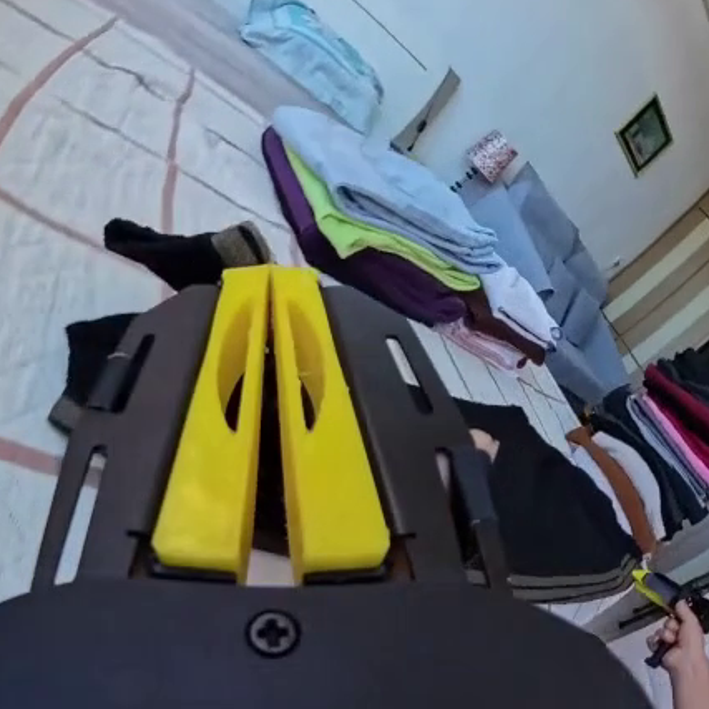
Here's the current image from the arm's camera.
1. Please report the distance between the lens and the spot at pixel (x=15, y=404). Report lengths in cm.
27.9cm.
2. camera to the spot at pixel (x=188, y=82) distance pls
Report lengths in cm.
93.3cm.
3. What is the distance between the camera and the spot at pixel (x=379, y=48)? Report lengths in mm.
2748mm.
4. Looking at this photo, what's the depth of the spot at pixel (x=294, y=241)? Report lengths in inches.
31.7in.
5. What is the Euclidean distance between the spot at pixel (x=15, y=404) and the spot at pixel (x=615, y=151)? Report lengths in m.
5.131m.
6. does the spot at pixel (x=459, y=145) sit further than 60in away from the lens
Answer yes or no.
Yes.
